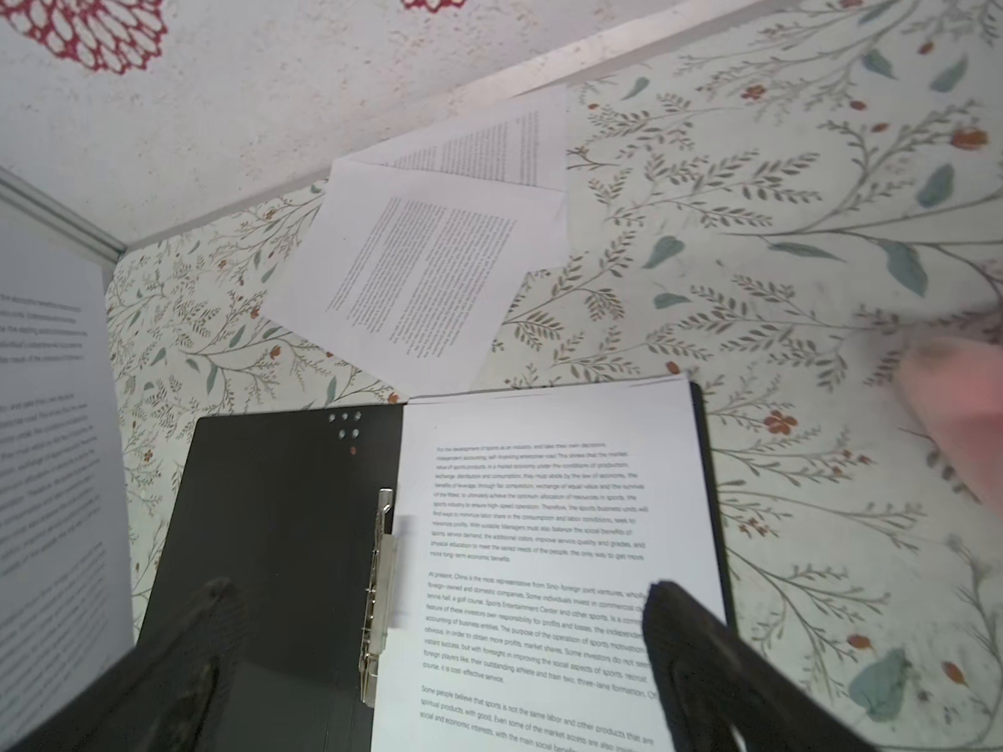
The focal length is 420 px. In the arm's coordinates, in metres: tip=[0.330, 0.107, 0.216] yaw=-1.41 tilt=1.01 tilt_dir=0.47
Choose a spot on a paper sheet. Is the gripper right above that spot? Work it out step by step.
Paper sheet: pixel (551, 499)
Going straight down, the gripper lands at: (585, 597)
Offset right in the image ≈ -0.013 m
Offset up in the image ≈ 0.055 m
Image right, in the arm's axes = (cos(yaw), sin(yaw)) = (cos(-1.41), sin(-1.41)) = (0.160, -0.987)
Image up, in the arm's axes = (-sin(yaw), cos(yaw)) = (0.987, 0.160)
Move = offset right * image right + offset up * image up = -0.013 * (0.160, -0.987) + 0.055 * (0.987, 0.160) = (0.052, 0.022) m
Target = tip + move = (0.330, 0.107) + (0.052, 0.022) = (0.382, 0.129) m
Distance to move = sqrt(0.052^2 + 0.022^2) = 0.056 m
Lined up (within 0.02 m)? 0.056 >= 0.02, so no
